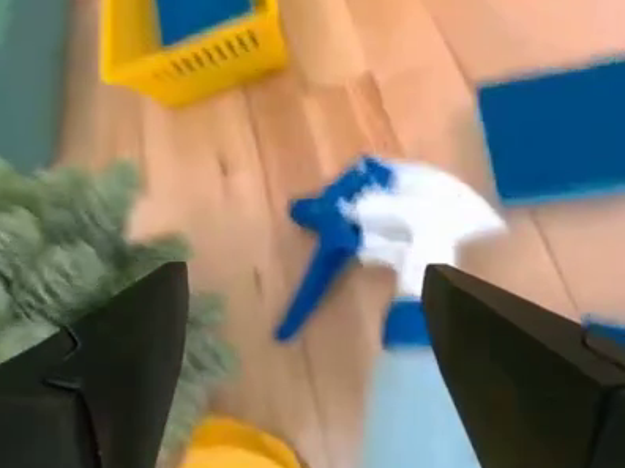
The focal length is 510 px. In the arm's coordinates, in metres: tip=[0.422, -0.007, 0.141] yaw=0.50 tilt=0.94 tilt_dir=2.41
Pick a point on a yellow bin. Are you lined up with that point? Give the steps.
Yellow bin: pixel (179, 73)
Spot straight below the gripper: (399, 365)
Offset right in the image ~ -0.112 m
Offset up in the image ~ 0.183 m
Image right, in the arm's axes = (cos(yaw), sin(yaw)) = (cos(0.50), sin(0.50)) = (0.878, 0.479)
Image up, in the arm's axes = (-sin(yaw), cos(yaw)) = (-0.479, 0.878)
Move = offset right * image right + offset up * image up = -0.112 * (0.878, 0.479) + 0.183 * (-0.479, 0.878) = (-0.186, 0.107) m
New position = tip + move = (0.422, -0.007) + (-0.186, 0.107) = (0.236, 0.100) m
Distance to move = sqrt((-0.186)**2 + 0.107**2) = 0.215 m
Lined up (within 0.02 m)? 0.215 >= 0.02, so no
